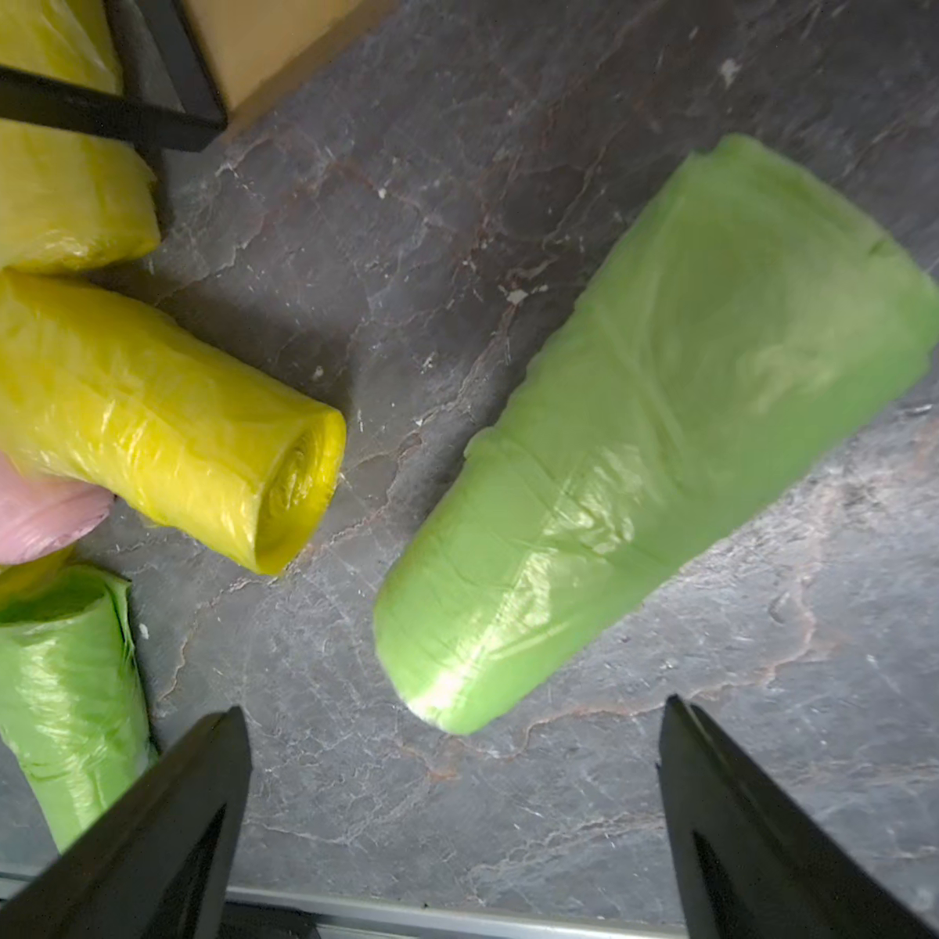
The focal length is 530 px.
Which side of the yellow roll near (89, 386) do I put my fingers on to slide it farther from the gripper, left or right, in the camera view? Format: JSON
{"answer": "right"}
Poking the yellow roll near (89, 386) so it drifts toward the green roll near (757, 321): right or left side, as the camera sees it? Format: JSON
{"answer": "left"}
